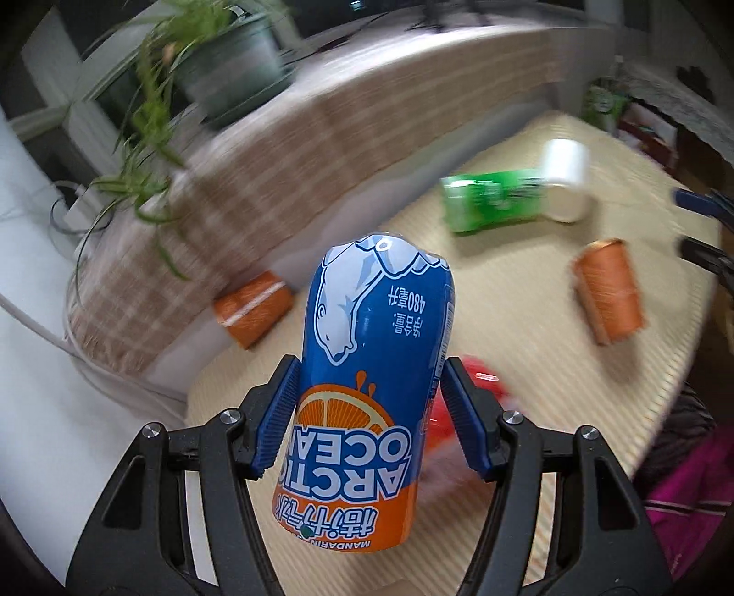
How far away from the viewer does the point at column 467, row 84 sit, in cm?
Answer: 30.1cm
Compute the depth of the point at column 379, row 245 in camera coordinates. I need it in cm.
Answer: 10.3cm
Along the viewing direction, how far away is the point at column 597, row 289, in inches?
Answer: 7.5in
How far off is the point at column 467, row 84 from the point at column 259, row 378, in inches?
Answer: 18.7in
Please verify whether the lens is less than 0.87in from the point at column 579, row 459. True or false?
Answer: False
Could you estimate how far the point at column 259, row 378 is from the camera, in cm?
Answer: 30.5cm
